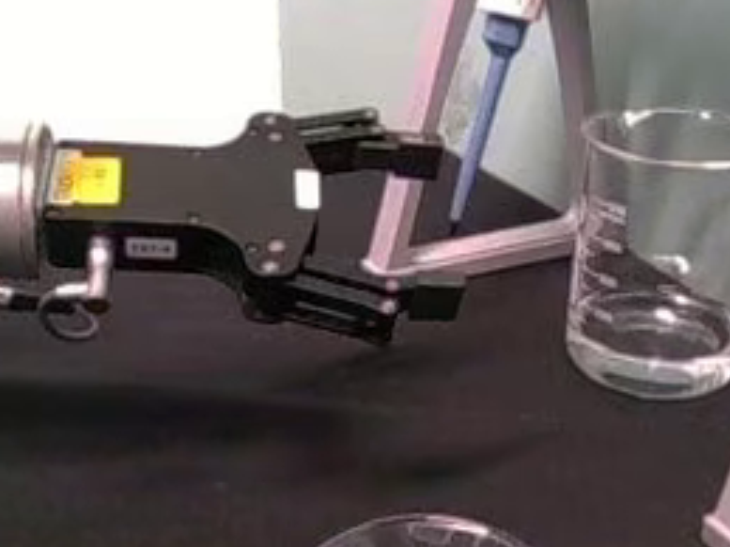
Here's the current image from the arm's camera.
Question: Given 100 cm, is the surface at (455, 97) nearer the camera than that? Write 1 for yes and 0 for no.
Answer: 1

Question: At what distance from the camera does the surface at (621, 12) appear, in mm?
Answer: It's 664 mm away.

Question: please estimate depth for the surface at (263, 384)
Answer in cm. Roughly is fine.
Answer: That's 53 cm.

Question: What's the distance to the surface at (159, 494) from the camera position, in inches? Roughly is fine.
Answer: About 17 in.

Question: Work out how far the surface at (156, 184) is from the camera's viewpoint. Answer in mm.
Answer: Looks like 396 mm.

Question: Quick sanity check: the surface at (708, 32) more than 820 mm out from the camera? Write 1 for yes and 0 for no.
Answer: 0

